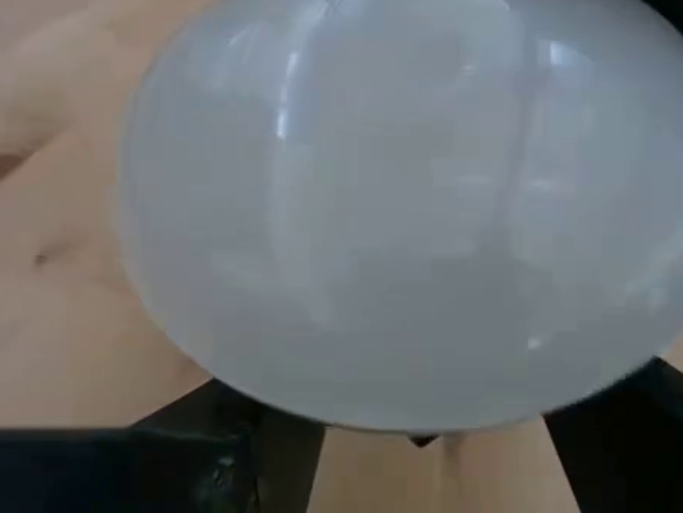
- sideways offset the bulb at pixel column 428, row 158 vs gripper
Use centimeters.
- Left: 0.5 cm
